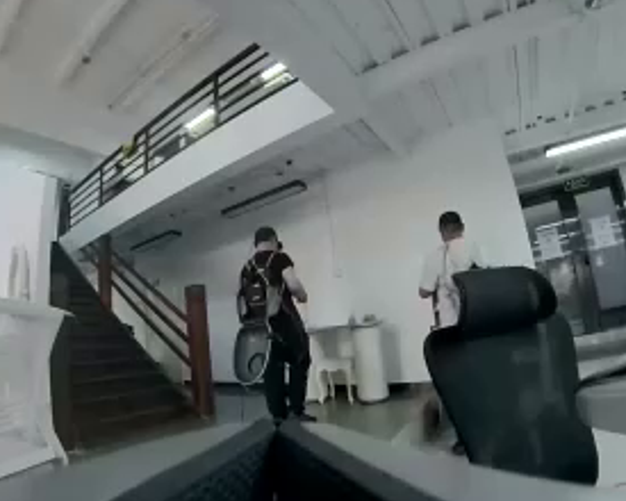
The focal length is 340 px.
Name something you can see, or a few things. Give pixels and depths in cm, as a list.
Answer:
- staircase (124, 365): 299.4 cm

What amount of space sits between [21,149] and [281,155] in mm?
4364

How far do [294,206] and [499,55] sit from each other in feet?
8.618

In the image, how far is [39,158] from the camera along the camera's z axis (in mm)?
4551

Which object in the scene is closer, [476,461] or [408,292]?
[476,461]

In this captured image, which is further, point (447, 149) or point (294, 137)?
point (447, 149)

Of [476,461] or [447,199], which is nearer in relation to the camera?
[476,461]

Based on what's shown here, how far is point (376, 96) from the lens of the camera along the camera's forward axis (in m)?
2.579

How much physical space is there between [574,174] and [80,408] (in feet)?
20.836

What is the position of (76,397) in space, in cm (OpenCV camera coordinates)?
(-187.3, 118.8, 223.0)

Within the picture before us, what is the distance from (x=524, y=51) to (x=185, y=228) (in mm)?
4478

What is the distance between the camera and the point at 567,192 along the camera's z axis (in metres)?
4.377

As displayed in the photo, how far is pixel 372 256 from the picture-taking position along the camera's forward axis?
367.4cm

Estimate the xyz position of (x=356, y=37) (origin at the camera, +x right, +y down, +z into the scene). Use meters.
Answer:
(0.329, -1.496, 2.211)

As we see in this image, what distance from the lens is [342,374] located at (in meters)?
3.580

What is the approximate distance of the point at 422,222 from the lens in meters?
3.514

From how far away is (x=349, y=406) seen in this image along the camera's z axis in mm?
3151

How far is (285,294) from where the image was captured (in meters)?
2.521
